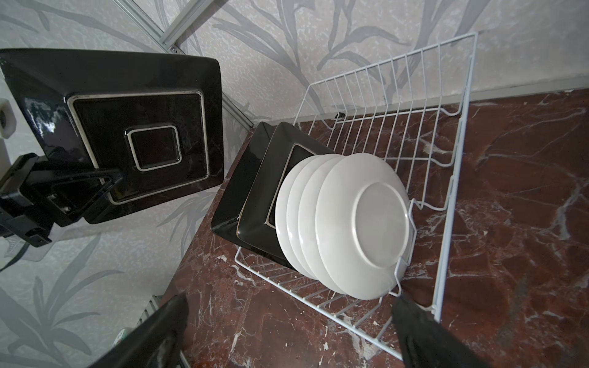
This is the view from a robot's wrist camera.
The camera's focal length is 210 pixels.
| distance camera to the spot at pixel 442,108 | 42.4 cm |
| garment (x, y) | garment not found |
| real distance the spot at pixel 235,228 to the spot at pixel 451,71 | 50.1 cm |
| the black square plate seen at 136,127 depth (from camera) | 26.4 cm |
